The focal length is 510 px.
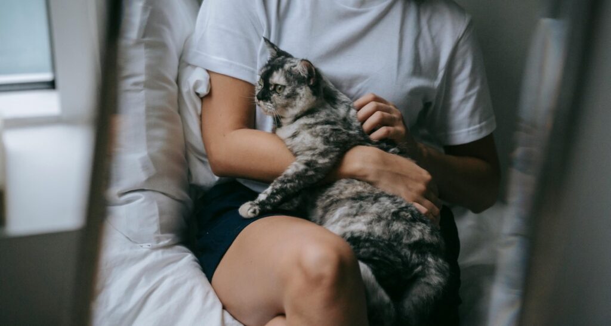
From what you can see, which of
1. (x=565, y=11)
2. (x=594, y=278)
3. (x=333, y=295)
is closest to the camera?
(x=565, y=11)

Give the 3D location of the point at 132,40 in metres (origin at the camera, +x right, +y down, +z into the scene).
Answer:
(-0.30, -0.21, 0.90)

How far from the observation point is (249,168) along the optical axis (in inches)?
33.1

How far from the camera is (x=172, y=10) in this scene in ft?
3.22

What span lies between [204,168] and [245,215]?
7.8 inches

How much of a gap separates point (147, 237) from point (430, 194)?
493mm

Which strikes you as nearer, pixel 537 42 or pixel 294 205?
pixel 537 42

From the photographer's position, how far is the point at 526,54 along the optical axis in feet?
3.75

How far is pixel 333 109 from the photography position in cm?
85

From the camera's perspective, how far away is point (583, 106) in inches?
14.6

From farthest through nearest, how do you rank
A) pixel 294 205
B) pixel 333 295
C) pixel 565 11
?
pixel 294 205, pixel 333 295, pixel 565 11

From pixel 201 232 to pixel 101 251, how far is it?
598 millimetres

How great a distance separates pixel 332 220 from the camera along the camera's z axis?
32.2 inches

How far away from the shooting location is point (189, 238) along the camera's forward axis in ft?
3.25

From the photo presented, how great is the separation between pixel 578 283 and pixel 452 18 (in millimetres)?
579

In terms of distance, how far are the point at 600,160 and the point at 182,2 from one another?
859mm

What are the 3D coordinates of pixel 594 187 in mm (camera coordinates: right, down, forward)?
(544, 46, 964)

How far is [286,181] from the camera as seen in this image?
81 centimetres

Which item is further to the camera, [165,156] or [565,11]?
[165,156]

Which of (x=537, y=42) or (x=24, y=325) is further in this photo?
(x=24, y=325)

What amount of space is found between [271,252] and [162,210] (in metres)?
0.31

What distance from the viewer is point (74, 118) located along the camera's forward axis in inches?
45.7

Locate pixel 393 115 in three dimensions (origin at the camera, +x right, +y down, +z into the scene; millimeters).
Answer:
(144, -77, 839)
